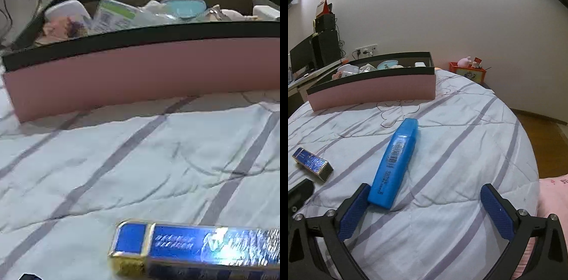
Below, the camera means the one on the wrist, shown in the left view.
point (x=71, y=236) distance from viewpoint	14 centimetres.
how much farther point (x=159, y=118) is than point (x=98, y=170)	4 centimetres.
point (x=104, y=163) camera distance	18 centimetres.
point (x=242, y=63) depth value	22 centimetres.
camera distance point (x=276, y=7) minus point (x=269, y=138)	14 centimetres.
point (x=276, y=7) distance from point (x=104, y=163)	29 centimetres.
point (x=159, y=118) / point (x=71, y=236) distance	10 centimetres.
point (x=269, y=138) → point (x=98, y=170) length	11 centimetres.
